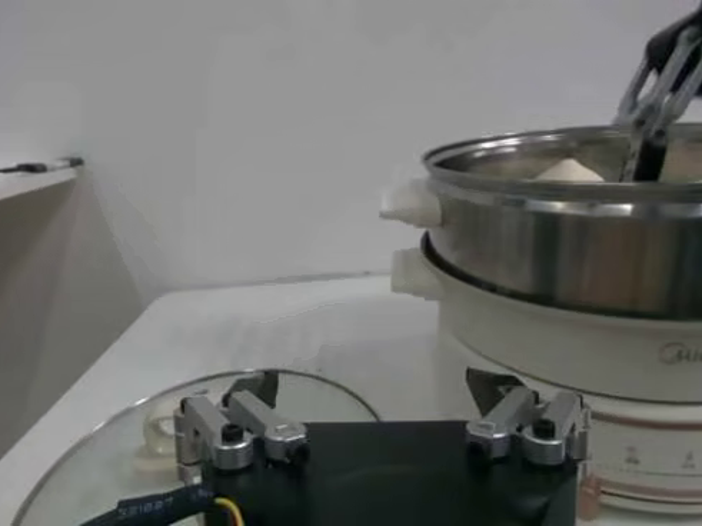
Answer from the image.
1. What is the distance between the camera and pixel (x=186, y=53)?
639 millimetres from the camera.
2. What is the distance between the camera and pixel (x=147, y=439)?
355 millimetres from the camera.
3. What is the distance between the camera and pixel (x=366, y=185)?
699 millimetres from the camera.
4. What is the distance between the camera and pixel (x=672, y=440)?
272 millimetres from the camera.
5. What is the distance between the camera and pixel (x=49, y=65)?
646 millimetres from the camera.
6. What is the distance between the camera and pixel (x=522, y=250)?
276 millimetres from the camera.
